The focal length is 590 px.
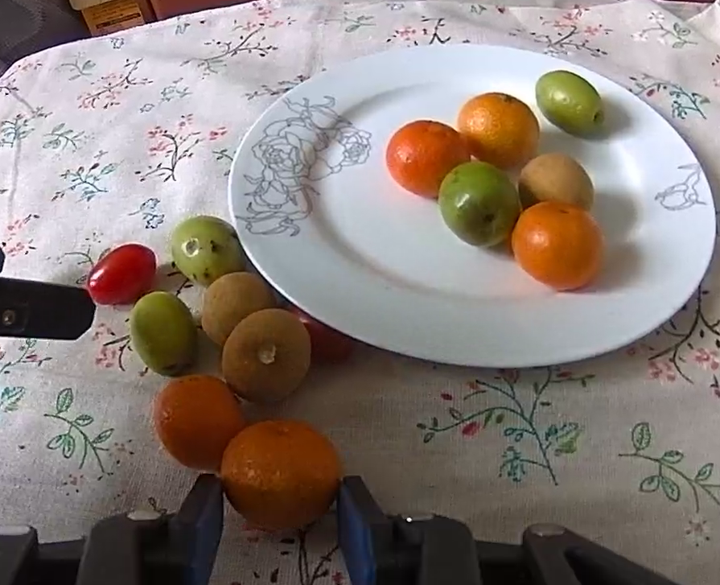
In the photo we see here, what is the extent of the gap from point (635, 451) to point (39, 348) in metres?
0.231

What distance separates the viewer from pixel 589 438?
0.580 ft

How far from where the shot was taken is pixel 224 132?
0.299 m

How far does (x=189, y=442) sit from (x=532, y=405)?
0.108 meters

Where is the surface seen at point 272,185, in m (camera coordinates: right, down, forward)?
(-0.036, -0.045, 0.247)

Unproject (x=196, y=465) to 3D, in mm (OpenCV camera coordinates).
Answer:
(-49, 52, 171)

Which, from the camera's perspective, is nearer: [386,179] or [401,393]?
[401,393]

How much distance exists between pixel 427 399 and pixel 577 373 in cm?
5.1

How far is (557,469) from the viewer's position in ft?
0.566

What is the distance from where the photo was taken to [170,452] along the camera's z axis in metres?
0.171

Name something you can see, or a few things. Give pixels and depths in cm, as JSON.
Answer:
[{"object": "white plate", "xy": [366, 275], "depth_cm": 21.5}, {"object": "red tomato", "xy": [122, 273], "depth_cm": 22.8}]

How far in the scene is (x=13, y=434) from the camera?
0.199 meters

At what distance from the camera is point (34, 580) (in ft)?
0.235

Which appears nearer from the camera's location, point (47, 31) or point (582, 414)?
point (582, 414)

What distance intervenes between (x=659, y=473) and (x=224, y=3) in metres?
0.394

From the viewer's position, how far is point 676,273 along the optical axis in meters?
0.198

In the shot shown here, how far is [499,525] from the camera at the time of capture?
6.45 inches

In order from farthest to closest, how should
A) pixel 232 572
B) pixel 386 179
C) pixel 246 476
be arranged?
1. pixel 386 179
2. pixel 232 572
3. pixel 246 476
